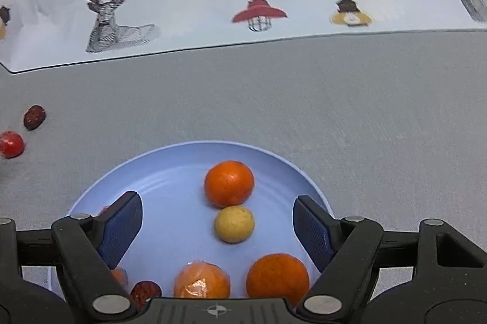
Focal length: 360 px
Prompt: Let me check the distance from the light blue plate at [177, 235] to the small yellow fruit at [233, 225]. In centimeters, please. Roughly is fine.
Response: Roughly 5 centimeters.

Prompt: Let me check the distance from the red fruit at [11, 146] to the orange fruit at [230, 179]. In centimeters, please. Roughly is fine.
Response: Roughly 26 centimeters.

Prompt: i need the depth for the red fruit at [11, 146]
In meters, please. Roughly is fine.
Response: The depth is 0.36 meters.

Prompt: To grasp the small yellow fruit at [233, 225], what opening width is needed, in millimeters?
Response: Approximately 28 millimeters.

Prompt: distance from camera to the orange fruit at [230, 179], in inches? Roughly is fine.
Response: Somewhere near 10 inches.

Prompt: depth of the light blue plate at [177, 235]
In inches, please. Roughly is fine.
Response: I'd say 10 inches.

